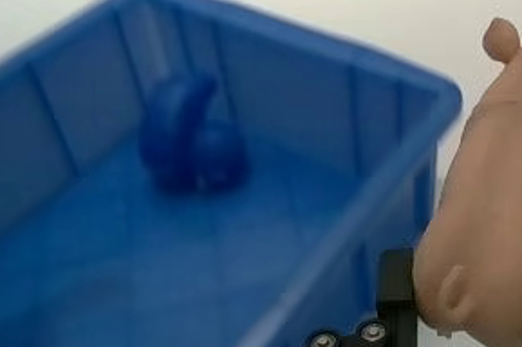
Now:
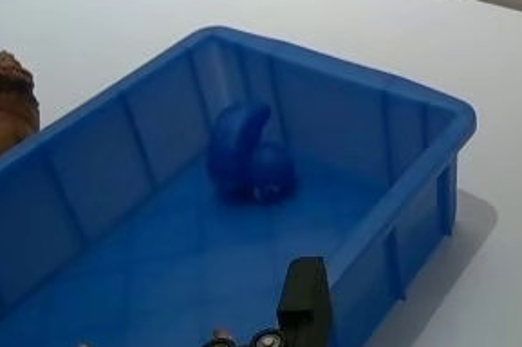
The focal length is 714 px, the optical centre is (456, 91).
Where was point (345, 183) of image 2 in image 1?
[305, 168]
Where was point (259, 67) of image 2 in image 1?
[201, 32]
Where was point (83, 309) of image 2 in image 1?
out of view
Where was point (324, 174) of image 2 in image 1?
[279, 157]
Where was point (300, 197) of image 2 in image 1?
[251, 186]
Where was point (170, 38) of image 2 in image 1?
out of view
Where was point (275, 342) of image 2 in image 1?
on the gripper
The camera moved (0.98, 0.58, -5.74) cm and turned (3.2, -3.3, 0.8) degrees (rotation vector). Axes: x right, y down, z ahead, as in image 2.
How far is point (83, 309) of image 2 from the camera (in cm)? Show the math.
Match in image 1: out of view, so can't triangulate
Depth ≈ 33.2 cm
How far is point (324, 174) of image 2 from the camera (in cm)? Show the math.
Match in image 1: (279, 157)
Lens distortion: small
Without the rotation = (279, 157) rotated by (-3.2, 3.3, -0.8) degrees = (322, 199)
Parallax in y = 199 − 174 = 25 px
Pixels from centre = 199 − 91 = 108 px
Depth = (focal length × move down − pixels from centre × move ahead) ÷ parallax = (714 × 0.58 − 108 × (-5.74)) ÷ 25 = (414.12 − (-619.92)) ÷ 25 = 1034.04 ÷ 25 = 41.4 cm
